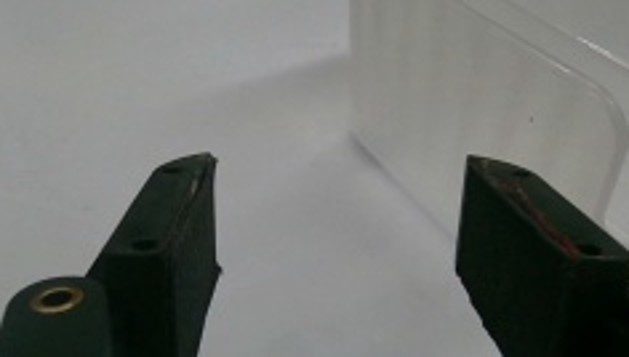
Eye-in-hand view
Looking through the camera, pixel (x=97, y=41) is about 0.30 m away.
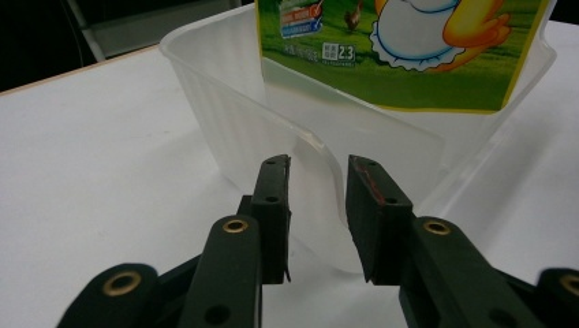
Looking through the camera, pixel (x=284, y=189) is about 0.08 m away.
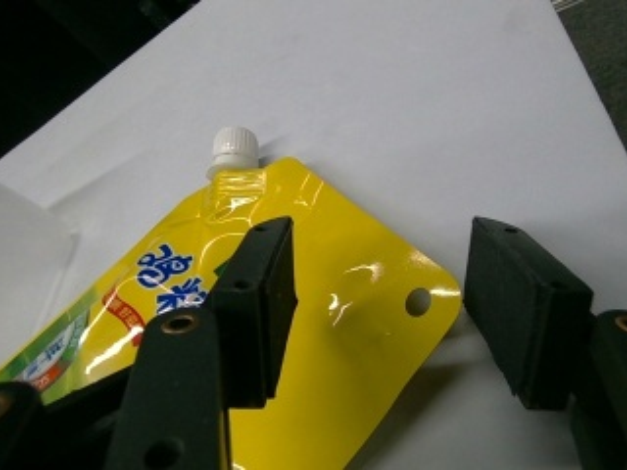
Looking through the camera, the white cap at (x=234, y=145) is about 0.19 m away.
